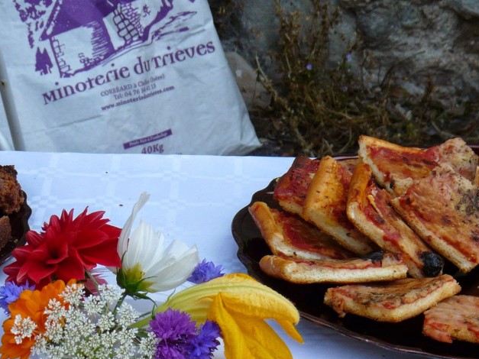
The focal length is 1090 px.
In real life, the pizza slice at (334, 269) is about 11 cm long.
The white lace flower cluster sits 71 cm from the camera.
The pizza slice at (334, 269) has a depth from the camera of 83 cm.
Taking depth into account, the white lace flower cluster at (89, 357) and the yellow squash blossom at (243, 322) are 11 cm apart.
